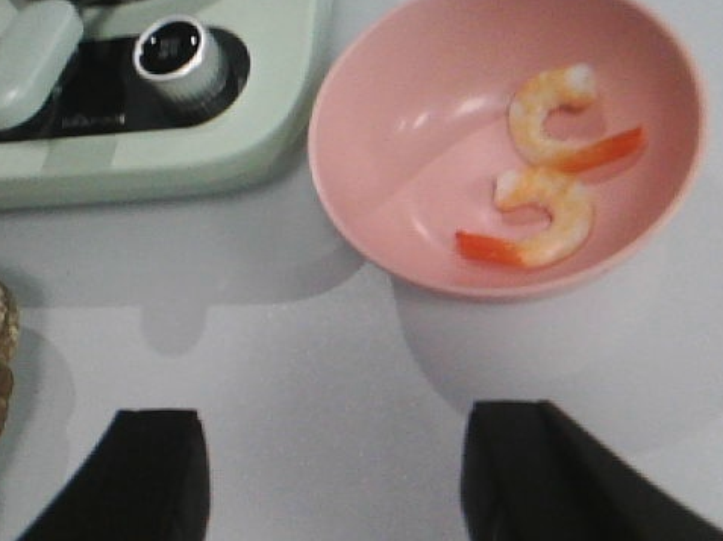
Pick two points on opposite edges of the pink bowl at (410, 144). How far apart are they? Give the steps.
Actual span ≈ 13.0 cm
Opposite edges: (310, 149), (703, 124)
Apparent span = √((703 - 310)² + (149 - 124)²) = 394 px
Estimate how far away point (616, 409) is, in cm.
26.3
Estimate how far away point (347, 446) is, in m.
0.286
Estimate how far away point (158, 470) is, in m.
0.096
